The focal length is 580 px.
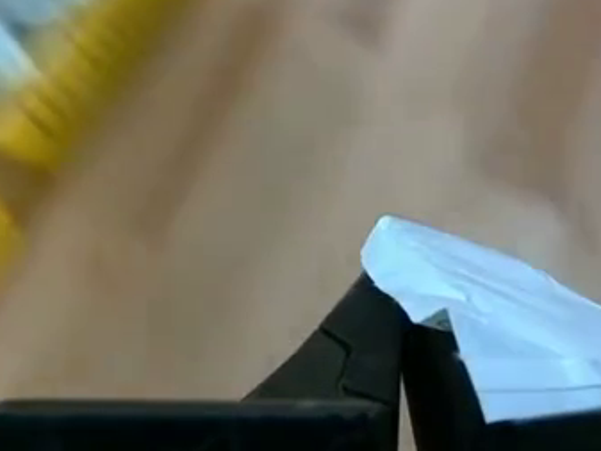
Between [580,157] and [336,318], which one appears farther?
[580,157]

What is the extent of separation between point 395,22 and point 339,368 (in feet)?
0.660

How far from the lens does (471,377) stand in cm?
6.4

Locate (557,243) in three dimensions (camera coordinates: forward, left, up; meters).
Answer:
(0.198, -0.091, -0.006)

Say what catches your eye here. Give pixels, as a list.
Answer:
- white packet (543, 337)

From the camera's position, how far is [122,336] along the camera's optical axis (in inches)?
7.98

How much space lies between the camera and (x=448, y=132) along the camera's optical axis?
0.711ft

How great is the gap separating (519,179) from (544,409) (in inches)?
6.50

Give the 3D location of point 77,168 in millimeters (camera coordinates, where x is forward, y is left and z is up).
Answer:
(227, 84, 22)

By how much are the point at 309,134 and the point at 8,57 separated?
104 mm

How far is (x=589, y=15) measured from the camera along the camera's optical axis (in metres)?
0.229

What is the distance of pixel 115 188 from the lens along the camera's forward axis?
22.2 centimetres

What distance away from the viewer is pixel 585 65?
221 millimetres

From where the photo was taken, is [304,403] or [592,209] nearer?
[304,403]

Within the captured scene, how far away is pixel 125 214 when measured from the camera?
218 millimetres

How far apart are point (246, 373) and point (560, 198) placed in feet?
0.416

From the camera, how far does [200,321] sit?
0.662ft
